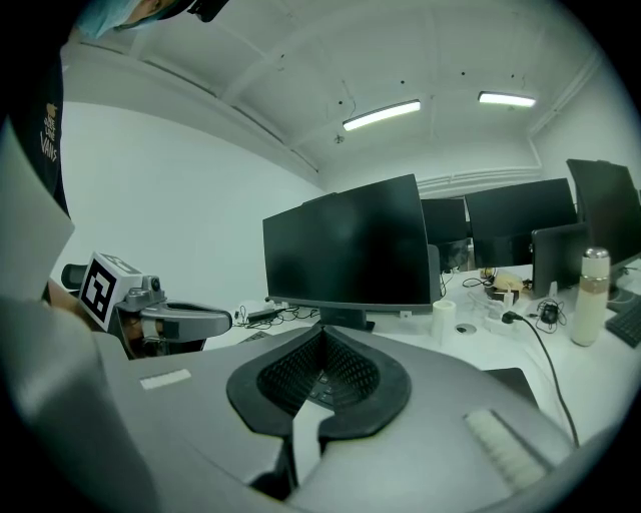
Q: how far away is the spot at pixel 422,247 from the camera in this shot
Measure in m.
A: The spot at pixel 422,247 sits about 0.296 m away.
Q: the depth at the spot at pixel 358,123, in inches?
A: Approximately 72.2 in.
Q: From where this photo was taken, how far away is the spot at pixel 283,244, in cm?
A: Approximately 50.9 cm.
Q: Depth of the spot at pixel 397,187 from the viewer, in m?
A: It's about 0.318 m away.
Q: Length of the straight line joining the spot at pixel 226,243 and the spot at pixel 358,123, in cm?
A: Looks like 247.2 cm.
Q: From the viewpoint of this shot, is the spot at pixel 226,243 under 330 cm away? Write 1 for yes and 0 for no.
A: 1
